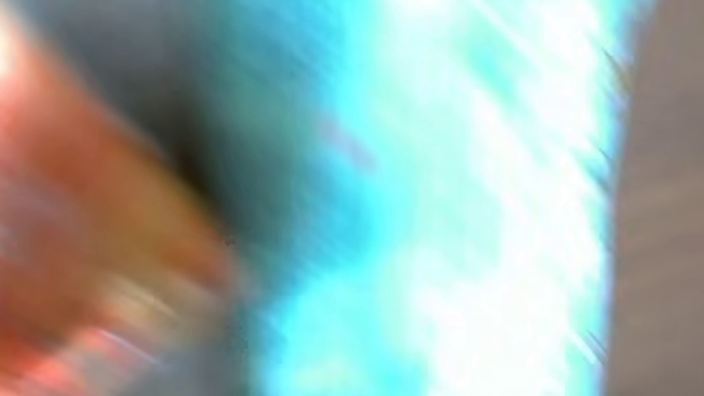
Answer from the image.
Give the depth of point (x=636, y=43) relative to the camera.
158 millimeters.

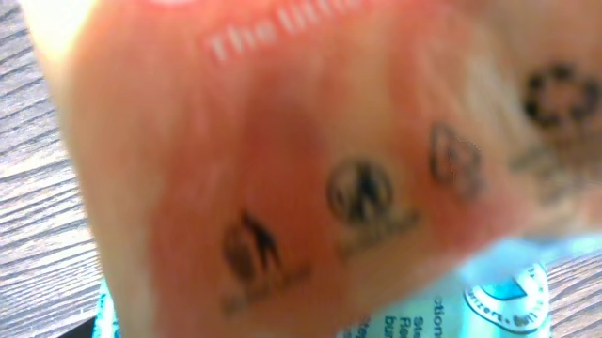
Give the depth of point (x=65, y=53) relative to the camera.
127 millimeters.

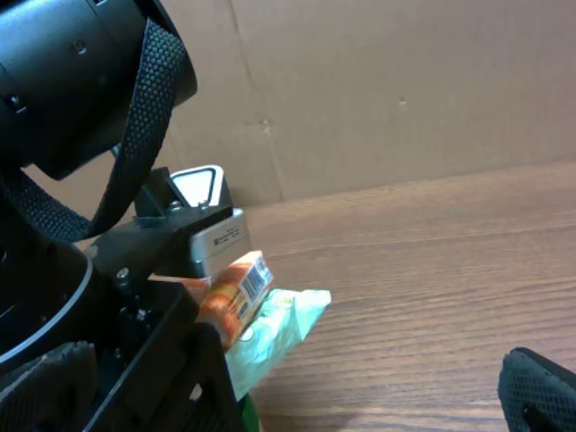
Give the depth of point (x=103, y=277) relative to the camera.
171 millimeters.

